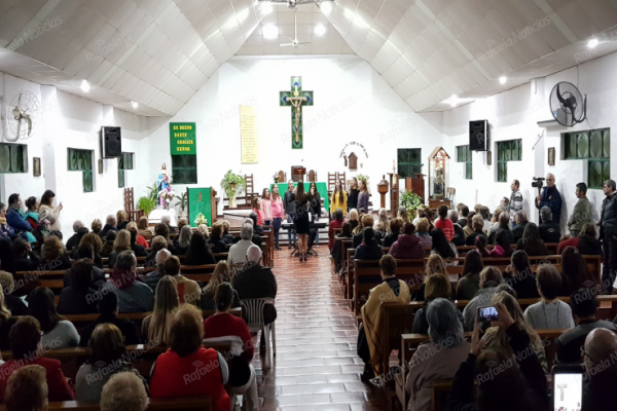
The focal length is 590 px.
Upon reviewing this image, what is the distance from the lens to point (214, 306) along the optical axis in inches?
193

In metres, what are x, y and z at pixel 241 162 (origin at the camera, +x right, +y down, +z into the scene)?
(-2.22, -1.41, 19.44)

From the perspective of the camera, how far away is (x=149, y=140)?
1941 centimetres

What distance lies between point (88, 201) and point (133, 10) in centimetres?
576

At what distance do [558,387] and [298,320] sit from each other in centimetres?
526

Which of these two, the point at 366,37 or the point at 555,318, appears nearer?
the point at 555,318

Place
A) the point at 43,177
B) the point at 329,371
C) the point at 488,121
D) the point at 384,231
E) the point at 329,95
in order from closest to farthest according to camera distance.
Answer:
the point at 329,371, the point at 384,231, the point at 43,177, the point at 488,121, the point at 329,95

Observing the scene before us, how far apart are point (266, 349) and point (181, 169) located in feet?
47.8

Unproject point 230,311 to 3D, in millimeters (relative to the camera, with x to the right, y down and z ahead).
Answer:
(-582, 798, 4418)

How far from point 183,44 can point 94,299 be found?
9.85 metres

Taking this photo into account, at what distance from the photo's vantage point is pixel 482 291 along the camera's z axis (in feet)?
14.1

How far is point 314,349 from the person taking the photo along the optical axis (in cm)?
609

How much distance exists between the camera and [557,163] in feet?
36.4

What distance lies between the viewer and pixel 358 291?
23.1 ft

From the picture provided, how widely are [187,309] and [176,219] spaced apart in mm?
15186

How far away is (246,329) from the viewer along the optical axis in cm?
416

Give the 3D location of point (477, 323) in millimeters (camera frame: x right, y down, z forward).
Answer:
(763, 531, 2658)

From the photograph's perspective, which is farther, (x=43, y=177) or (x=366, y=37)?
(x=366, y=37)

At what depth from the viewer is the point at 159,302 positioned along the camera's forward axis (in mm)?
4031

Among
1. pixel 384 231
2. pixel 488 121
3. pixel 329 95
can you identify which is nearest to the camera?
pixel 384 231

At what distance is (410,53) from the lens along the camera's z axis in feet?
47.8

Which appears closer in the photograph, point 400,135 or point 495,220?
point 495,220

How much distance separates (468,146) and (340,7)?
5.53 meters
